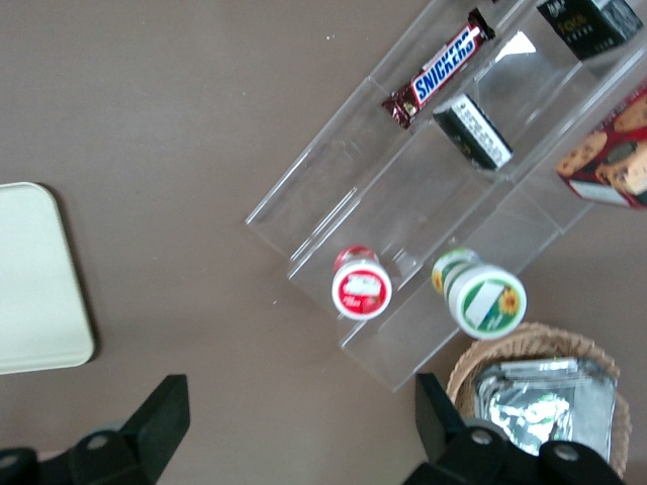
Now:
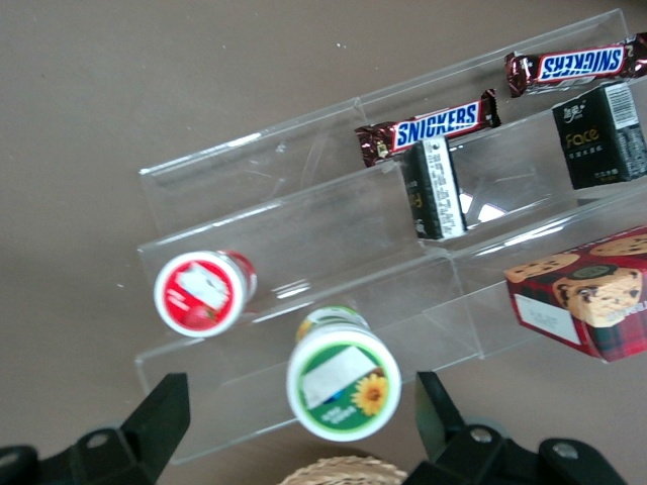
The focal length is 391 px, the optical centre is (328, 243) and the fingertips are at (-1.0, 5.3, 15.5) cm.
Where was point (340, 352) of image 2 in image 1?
[480, 289]
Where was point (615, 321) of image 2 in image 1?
out of view
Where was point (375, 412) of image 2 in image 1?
[515, 311]
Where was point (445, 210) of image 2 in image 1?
[490, 147]
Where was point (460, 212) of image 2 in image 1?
[502, 142]
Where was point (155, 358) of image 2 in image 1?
[351, 339]
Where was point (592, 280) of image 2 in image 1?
[622, 162]
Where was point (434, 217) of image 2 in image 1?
[485, 156]
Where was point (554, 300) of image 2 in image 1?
[600, 182]
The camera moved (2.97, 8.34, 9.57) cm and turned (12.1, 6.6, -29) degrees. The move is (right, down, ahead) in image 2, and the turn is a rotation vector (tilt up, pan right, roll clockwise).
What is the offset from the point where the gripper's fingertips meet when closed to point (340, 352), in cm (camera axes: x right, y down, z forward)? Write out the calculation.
In image 1: (480, 289)
Lens distortion: small
With the camera's turn undone = (480, 289) rotated by (-12.1, -6.6, 29) degrees = (377, 430)
Parallax in y = 430 - 352 = 78 px
Pixels from centre = 430 - 243 = 187 px
Depth = (focal length * move down - pixels from centre * move ahead) / parallax = (391 * 8.34 - 187 * 9.57) / 78 = (3260.94 - 1789.59) / 78 = 1471.35 / 78 = 18.9 cm
Right of the camera = (x - centre x) * depth / focal length = (340 - 328) * 18.9 / 391 = 0.6 cm
Down from the camera = (y - centre y) * depth / focal length = (352 - 243) * 18.9 / 391 = 5.3 cm
From the fingertips = (right, down, depth) - fingertips = (0.6, 5.3, 18.9) - (-1.0, 5.3, 15.5) = (1.6, 0.0, 3.4) cm
Would closing now pinch that exact spot? no
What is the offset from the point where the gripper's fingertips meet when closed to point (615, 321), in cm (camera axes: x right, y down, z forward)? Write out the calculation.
In image 1: out of view, so can't triangulate
Depth ≈ 19.2 cm
Right of the camera ≈ 14.3 cm
Down from the camera ≈ 3.9 cm
From the fingertips = (right, down, depth) - fingertips = (14.3, 3.9, 19.2) - (-1.0, 5.3, 15.5) = (15.3, -1.4, 3.7) cm
Would closing now pinch that exact spot? no
